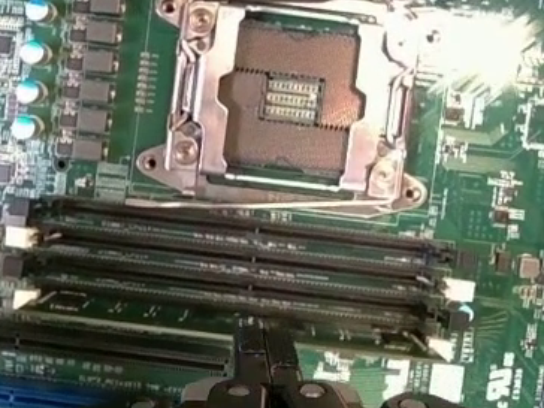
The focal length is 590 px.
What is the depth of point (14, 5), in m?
0.211
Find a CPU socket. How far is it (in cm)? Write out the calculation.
Location: (296, 78)
Edge pixels: (172, 99), (410, 99)
Size in the image = 410 − 172 = 238 px
Physical size ≈ 8.2 cm
Distance from the camera = focal length × physical size ÷ size in the image = 590 × 8.2 ÷ 238 = 20.3 cm
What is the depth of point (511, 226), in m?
0.207
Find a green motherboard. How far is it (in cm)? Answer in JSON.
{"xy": [538, 93], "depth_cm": 20.5}
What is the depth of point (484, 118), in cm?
20.6
